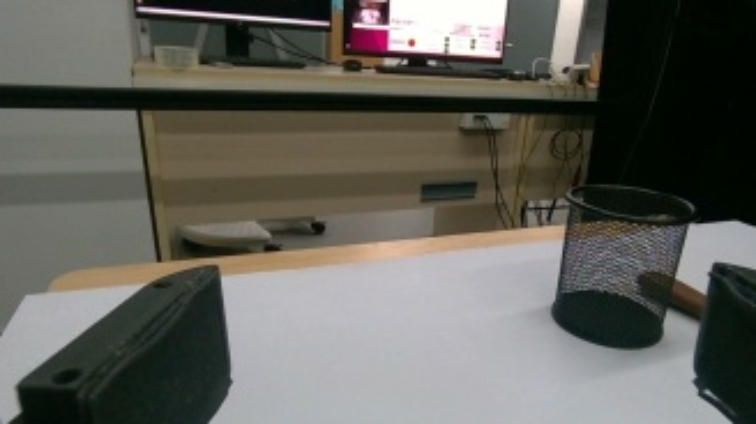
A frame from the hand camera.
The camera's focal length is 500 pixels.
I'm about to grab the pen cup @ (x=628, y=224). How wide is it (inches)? 2.9 in
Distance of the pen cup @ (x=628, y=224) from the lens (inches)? 12.7 in
